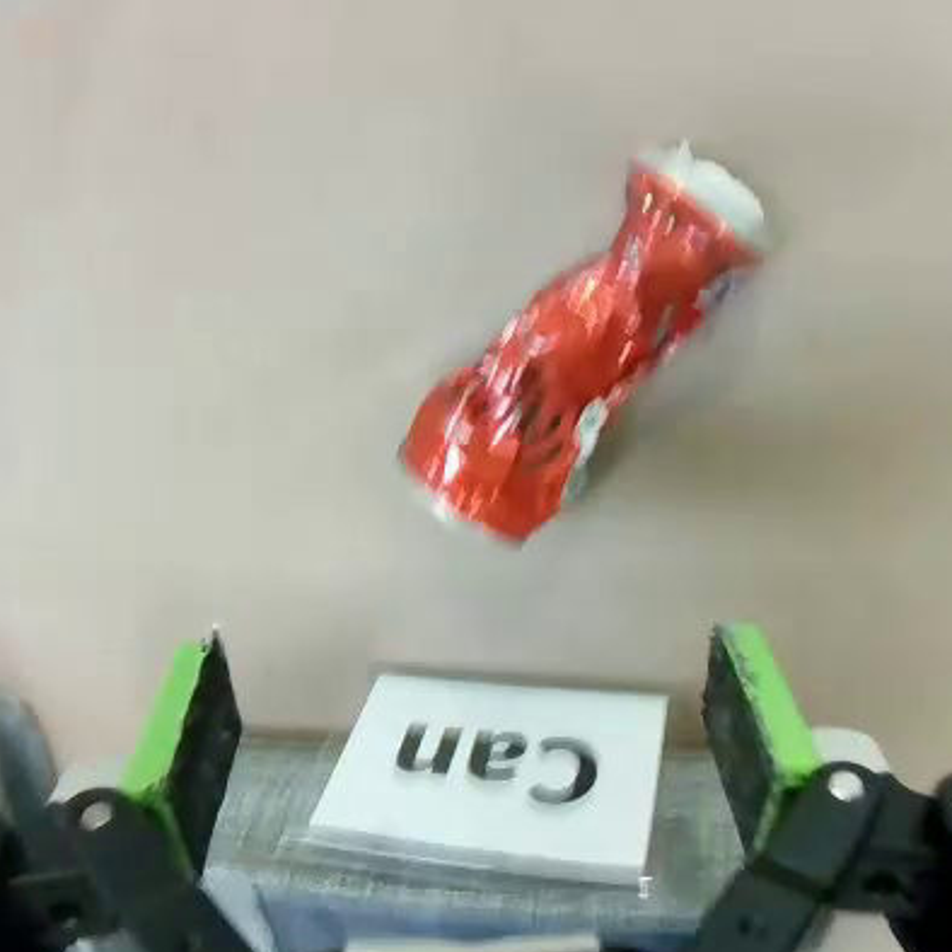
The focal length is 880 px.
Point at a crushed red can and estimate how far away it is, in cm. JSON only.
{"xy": [501, 440], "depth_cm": 25.3}
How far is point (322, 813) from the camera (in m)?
0.274
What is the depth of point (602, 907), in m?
0.232
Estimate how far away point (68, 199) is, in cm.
33.5
